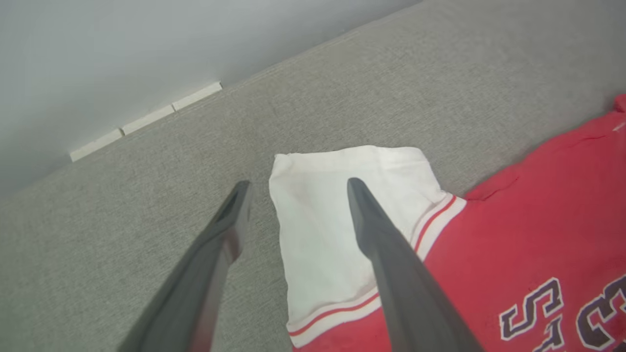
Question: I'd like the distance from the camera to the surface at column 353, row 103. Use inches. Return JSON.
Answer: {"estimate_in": 8.8}

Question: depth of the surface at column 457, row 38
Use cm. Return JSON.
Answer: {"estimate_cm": 25.4}

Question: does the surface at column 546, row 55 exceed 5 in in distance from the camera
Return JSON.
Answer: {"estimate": true}

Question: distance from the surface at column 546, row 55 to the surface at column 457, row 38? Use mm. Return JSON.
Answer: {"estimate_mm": 106}

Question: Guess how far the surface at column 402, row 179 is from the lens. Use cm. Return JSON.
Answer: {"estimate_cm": 19.9}

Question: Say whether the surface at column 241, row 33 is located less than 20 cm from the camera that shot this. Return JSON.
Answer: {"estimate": false}

